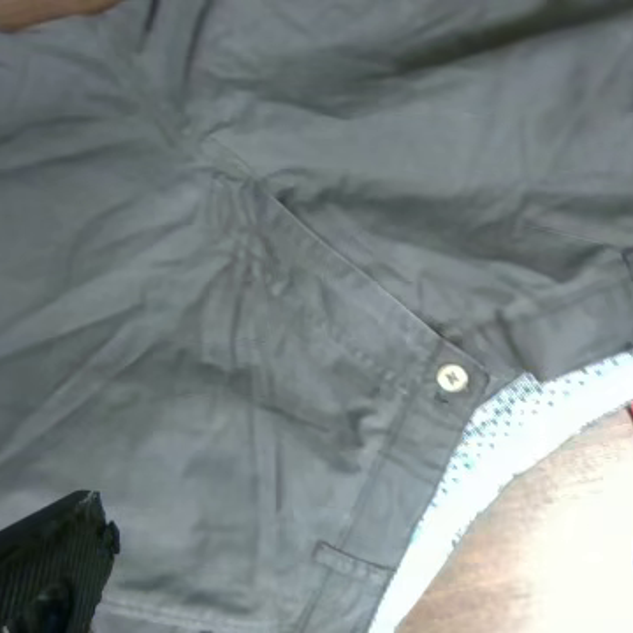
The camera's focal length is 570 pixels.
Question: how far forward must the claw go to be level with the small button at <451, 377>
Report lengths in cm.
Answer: Around 21.0 cm to go.

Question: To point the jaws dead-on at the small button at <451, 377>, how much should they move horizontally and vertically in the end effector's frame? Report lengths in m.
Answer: Move 0.043 m right and 0.096 m down.

